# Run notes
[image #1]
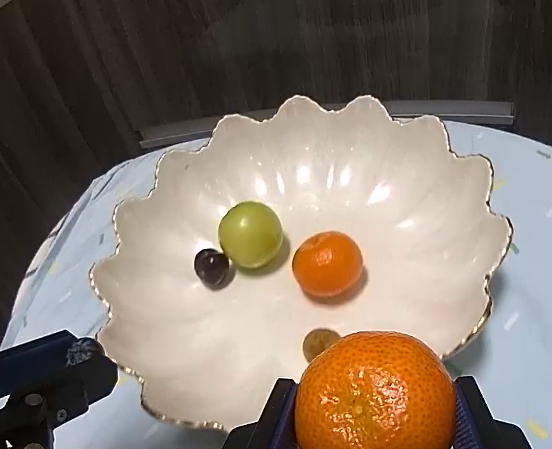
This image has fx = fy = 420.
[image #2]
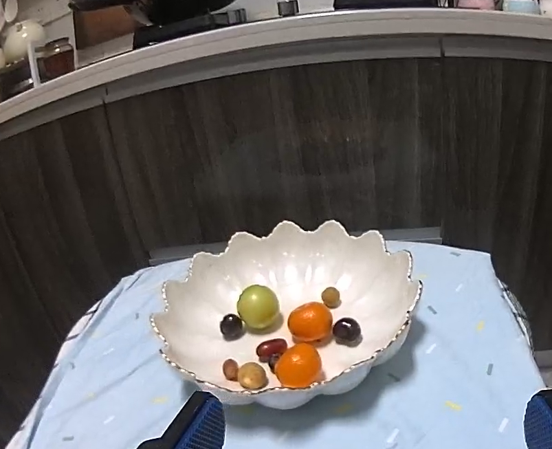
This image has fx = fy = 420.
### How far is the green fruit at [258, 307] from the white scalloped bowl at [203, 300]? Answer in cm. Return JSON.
{"result_cm": 9}

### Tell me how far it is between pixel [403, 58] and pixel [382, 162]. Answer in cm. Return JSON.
{"result_cm": 18}

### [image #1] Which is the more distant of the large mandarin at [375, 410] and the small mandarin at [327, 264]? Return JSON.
{"result": "small mandarin"}

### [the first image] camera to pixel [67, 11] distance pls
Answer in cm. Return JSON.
{"result_cm": 53}

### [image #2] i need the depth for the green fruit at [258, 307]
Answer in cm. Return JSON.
{"result_cm": 46}

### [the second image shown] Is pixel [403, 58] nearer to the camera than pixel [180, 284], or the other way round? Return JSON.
{"result": "pixel [180, 284]"}

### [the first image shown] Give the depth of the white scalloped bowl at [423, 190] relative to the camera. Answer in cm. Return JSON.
{"result_cm": 31}

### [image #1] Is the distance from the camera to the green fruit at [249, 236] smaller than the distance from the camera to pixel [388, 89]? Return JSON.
{"result": true}

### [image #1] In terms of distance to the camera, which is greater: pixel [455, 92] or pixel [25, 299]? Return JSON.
{"result": "pixel [455, 92]"}

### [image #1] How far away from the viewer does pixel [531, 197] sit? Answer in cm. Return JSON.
{"result_cm": 31}

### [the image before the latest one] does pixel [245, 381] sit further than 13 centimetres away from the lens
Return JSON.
{"result": true}

